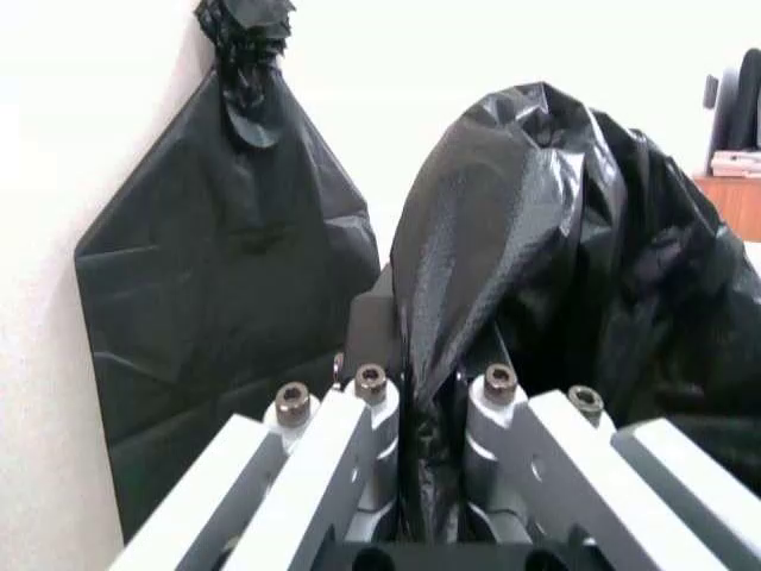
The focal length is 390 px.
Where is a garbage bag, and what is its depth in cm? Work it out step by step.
Location: (222, 267)
Opposite edges: (78, 285), (372, 233)
Span in the image = √((372 − 78)² + (285 − 233)²) = 299 px
Real span ≈ 29.8 cm
Distance = focal length × real span / span in the image = 390 × 29.8 / 299 = 38.9 cm
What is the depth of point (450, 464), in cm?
10.1
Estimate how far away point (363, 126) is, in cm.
48.0
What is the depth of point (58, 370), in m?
0.316
